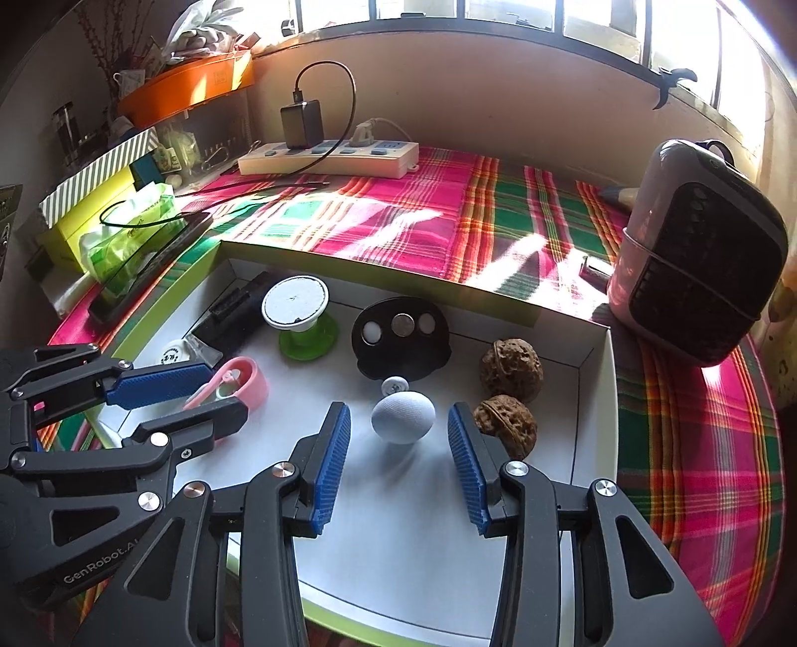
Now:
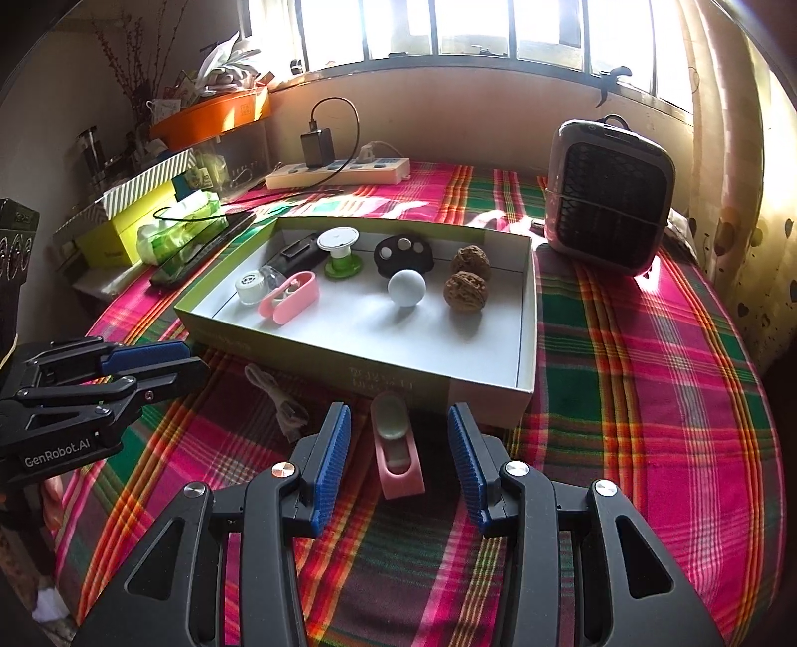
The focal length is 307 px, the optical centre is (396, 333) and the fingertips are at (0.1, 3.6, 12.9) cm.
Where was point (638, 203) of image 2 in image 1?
[741, 285]
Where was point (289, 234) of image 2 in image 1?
[238, 266]
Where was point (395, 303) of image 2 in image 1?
[382, 438]
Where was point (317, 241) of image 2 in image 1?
[263, 302]
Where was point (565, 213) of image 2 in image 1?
[648, 278]
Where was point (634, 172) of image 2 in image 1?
[747, 242]
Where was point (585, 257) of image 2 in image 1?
[656, 340]
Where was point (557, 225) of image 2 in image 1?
[634, 292]
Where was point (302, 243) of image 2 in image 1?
[241, 291]
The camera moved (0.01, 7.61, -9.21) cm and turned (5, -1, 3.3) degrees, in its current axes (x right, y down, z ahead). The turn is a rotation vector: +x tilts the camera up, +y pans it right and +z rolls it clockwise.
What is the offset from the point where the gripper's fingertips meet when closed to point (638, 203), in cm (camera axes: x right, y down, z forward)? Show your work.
Same point in image 1: (741, 285)
Lens distortion: too large to triangulate
Depth by eye ≈ 17.4 cm
Right of the camera ≈ 19.7 cm
Down from the camera ≈ -10.6 cm
From the fingertips = (right, down, depth) - fingertips = (19.7, -10.6, 17.4) - (0.1, 3.6, 12.9) = (19.6, -14.2, 4.5) cm
Is that point where the fingertips would close? no
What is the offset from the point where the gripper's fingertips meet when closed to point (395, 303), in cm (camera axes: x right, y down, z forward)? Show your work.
Same point in image 1: (382, 438)
Lens distortion: small
Corrected for the turn = (382, 438) rotated by (-5, 1, -3.3) degrees = (394, 469)
Shift in y = 469 - 303 = 166 px
Pixels from centre = 469 - 333 = 136 px
Depth = (focal length · move down - pixels from centre · move ahead) / shift = (307 · 7.61 - 136 · (-9.21)) / 166 = (2336.27 - (-1252.56)) / 166 = 3588.83 / 166 = 21.6 cm
Right of the camera = (x - centre x) · depth / focal length = (395 - 396) · 21.6 / 307 = -0.1 cm
Down from the camera = (y - centre y) · depth / focal length = (303 - 333) · 21.6 / 307 = -2.1 cm
From the fingertips = (right, down, depth) - fingertips = (-0.1, -2.1, 21.6) - (0.1, 3.6, 12.9) = (-0.2, -5.7, 8.7) cm
Is that point where the fingertips would close? no
